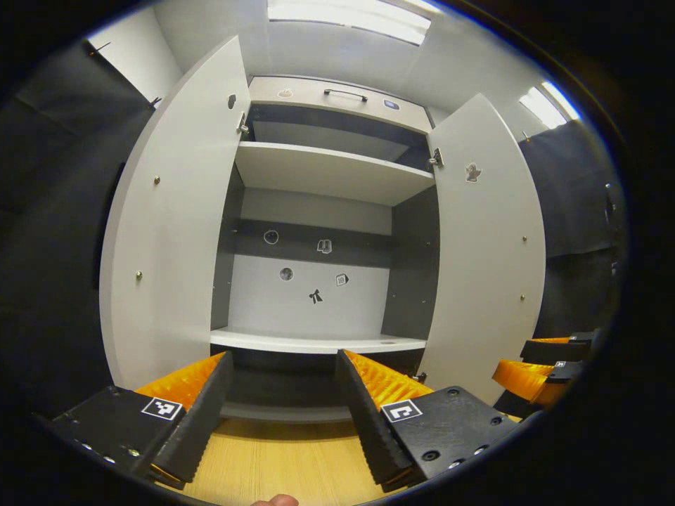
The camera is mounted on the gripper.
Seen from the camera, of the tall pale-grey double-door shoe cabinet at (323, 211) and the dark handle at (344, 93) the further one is the tall pale-grey double-door shoe cabinet.
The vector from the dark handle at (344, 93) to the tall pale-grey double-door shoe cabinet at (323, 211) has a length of 40.2 cm.
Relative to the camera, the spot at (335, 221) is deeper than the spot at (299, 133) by 15.6 cm.
